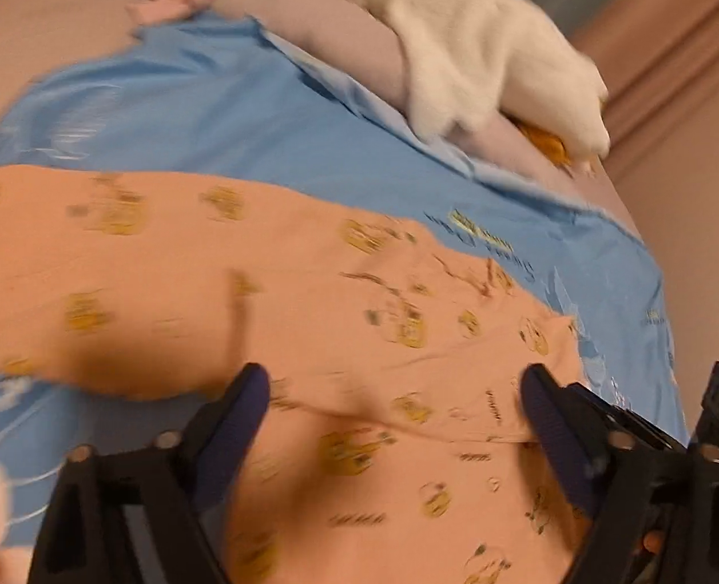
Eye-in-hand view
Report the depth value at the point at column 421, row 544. 6.9 in.
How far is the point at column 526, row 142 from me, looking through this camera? 18.1 in.
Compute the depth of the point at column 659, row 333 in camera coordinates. 22.8 in.
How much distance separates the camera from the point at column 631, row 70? 33.0 in.
